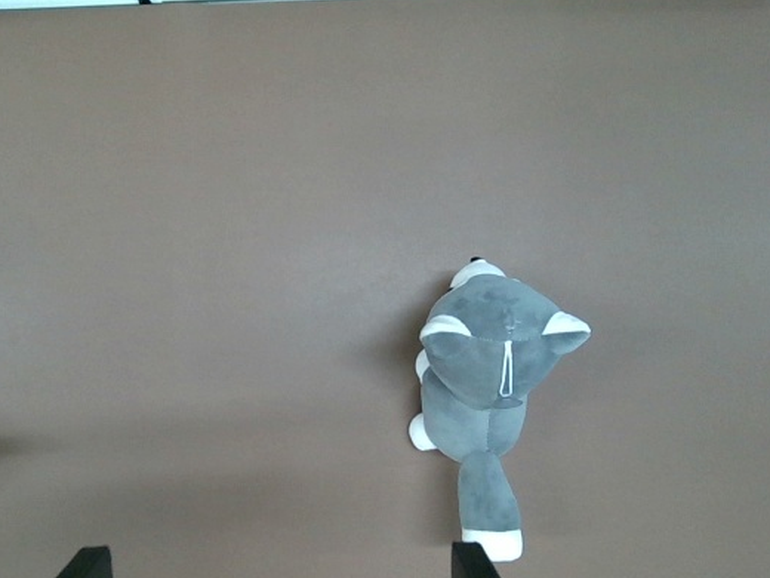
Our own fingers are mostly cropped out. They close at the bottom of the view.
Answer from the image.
| the toy located at (492, 337) L-R distance from jaws | 15.3cm right |
| the toy located at (492, 337) depth along approach from the gripper tips | 30.6cm |
